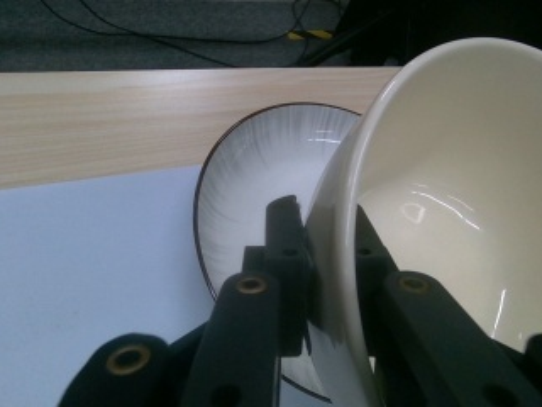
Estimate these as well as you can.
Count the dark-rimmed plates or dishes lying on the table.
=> There is one dark-rimmed dish on the table.
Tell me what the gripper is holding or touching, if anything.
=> The gripper is holding a cream-colored bowl by its rim.
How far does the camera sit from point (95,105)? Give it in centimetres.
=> 25.2 cm.
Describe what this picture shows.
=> A black gripper grasps the rim of a cream-colored bowl above a white dish with a dark rim, on a table with a pale wood surface and a light blue-white area, with cables on the grey floor behind.
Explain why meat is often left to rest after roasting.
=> Resting lets the juices settle so the meat stays moist when it is cut.
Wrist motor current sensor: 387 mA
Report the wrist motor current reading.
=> 387 mA
